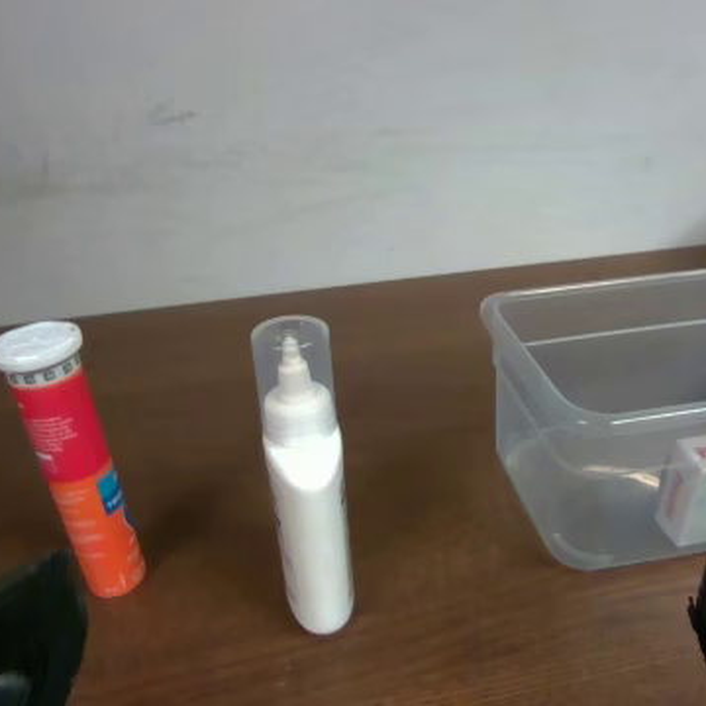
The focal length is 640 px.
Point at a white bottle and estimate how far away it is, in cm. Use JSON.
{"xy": [301, 420], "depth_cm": 23.9}
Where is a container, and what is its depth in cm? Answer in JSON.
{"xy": [636, 355], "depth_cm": 39.6}
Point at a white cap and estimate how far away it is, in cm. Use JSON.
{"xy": [34, 346], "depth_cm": 25.0}
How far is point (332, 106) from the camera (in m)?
0.560
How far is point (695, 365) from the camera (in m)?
0.408
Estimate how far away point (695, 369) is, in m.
0.410
